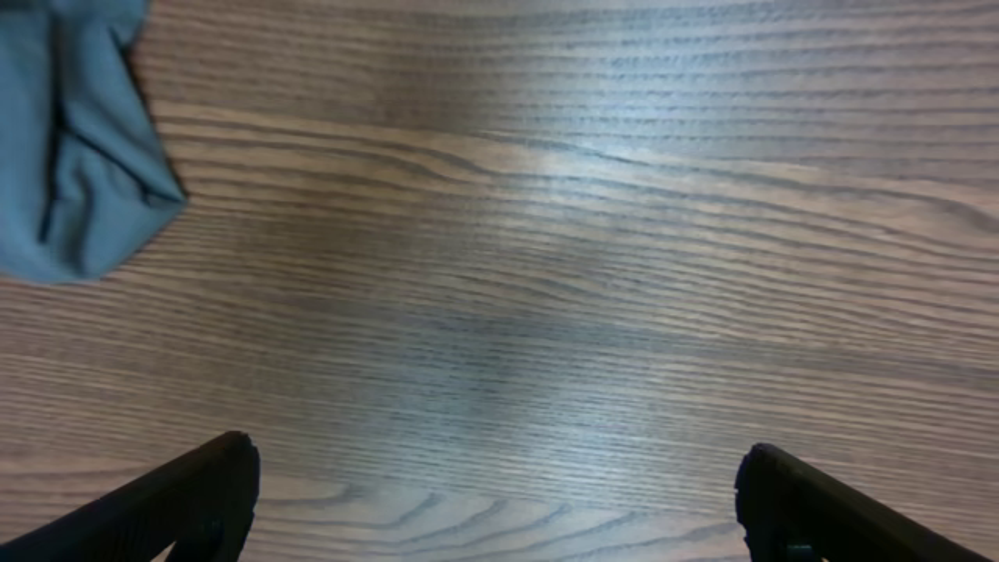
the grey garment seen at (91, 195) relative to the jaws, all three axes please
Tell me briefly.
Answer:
That's 5.6 in to the left, 0.9 in up and 3.9 in forward.
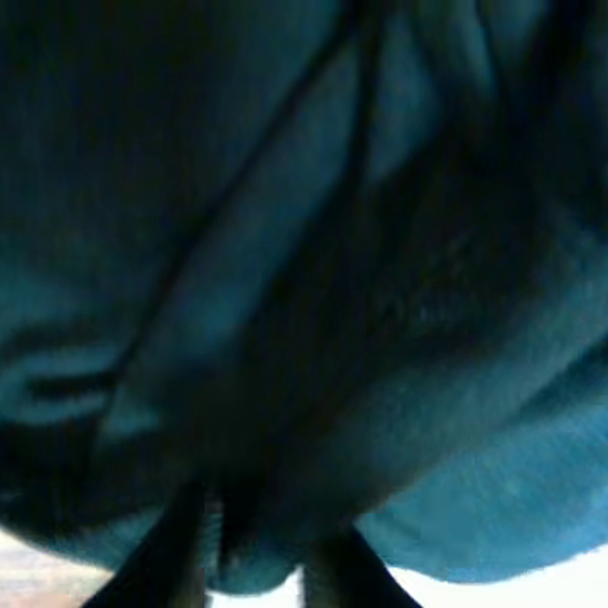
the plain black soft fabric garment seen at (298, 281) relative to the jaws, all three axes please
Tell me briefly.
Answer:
That's 0.3 in to the right, 1.3 in up and 0.8 in forward.
